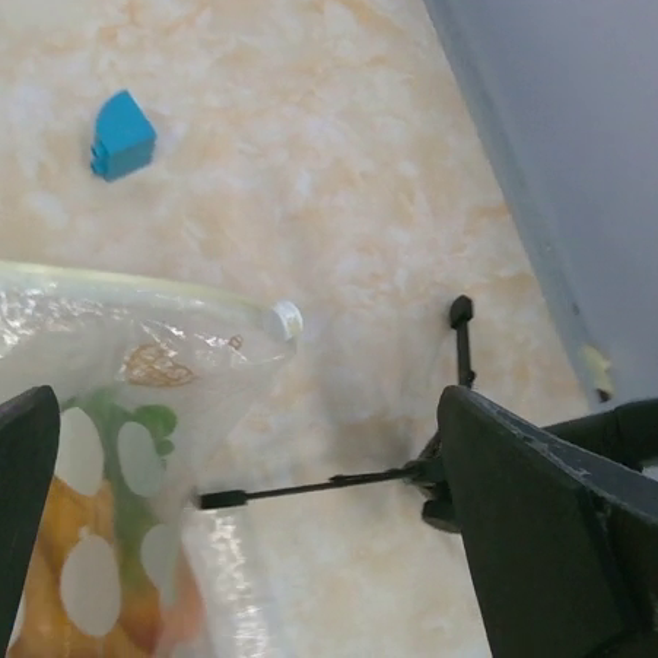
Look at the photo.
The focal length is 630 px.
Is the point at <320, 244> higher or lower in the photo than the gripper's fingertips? In the photo, the point at <320, 244> appears higher than the gripper's fingertips.
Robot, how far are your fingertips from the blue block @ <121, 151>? Looks like 0.225 metres.
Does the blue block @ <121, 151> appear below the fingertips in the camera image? No.
